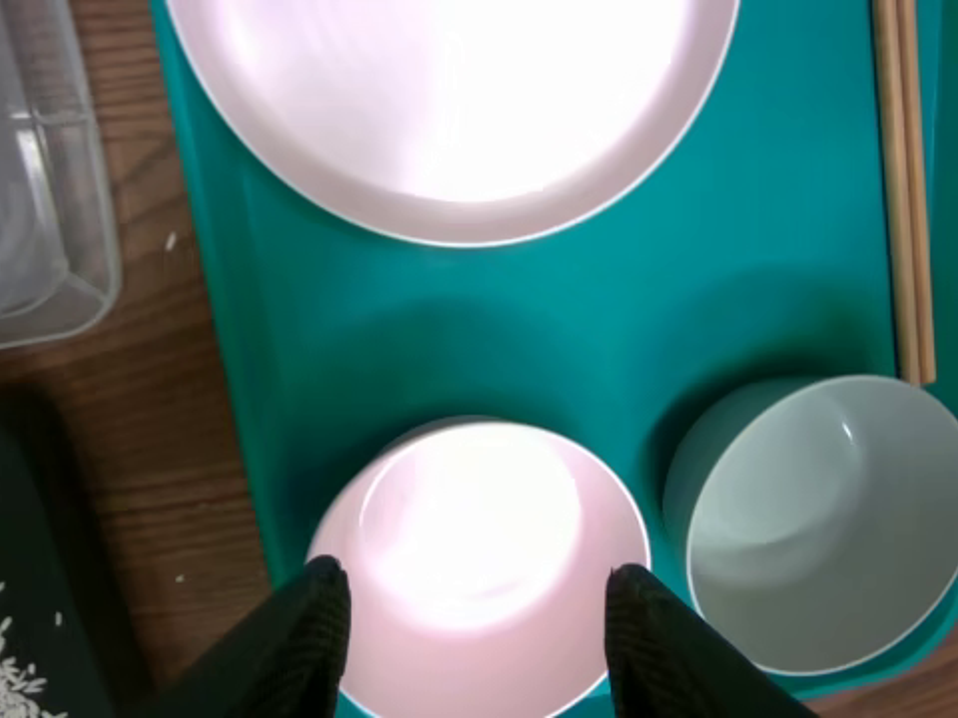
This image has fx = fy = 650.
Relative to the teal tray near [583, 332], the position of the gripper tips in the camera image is lower.
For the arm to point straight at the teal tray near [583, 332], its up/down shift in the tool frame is 3 cm down.
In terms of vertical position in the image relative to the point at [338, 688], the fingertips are further up.
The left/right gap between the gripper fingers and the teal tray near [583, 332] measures 4 cm right.
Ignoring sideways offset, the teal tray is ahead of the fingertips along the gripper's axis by 17 cm.
